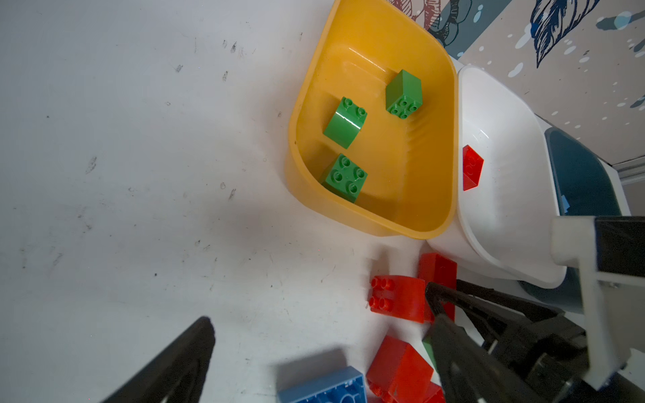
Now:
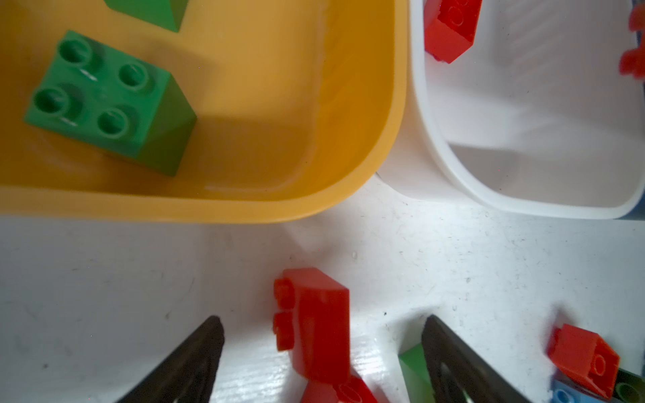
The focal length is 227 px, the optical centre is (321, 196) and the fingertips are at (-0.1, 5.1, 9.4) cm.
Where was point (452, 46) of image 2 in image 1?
[467, 183]
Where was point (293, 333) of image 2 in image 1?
[393, 302]
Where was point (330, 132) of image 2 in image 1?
[408, 211]
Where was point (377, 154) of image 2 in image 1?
[444, 226]
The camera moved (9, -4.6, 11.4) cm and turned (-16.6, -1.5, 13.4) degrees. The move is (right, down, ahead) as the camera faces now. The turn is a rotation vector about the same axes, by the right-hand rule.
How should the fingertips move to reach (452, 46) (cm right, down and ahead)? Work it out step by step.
Match in image 1: (467, 183)
Lens distortion: small, but non-square pixels can throw off triangulation
Estimated depth: about 15.4 cm
Right of the camera: about 8.9 cm
Down from the camera: about -9.6 cm
Offset = (right, down, depth) - fingertips = (8.9, -9.6, 15.4) - (-0.1, 5.1, 9.4) = (9.0, -14.7, 6.0) cm
Between the fingers? no
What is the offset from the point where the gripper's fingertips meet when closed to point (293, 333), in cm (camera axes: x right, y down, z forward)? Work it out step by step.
Match in image 1: (393, 302)
Lens distortion: small
Without the rotation = (393, 302) rotated by (16.6, 1.5, -13.4) degrees = (408, 212)
Disparity in y = 212 - 333 = -121 px
Pixels from centre = 212 - 196 = 16 px
Depth = (focal length * move down - pixels from centre * move ahead) / disparity = (227 * (-4.6) - 16 * 11.4) / (-121) = (-1044.2 - 182.4) / (-121) = -1226.6 / (-121) = 10.1 cm
Right of the camera: about -1.2 cm
Down from the camera: about 5.7 cm
Offset = (right, down, depth) - fingertips = (-1.2, 5.7, 10.1) - (-0.1, 5.1, 9.4) = (-1.1, 0.6, 0.7) cm
Between the fingers? yes
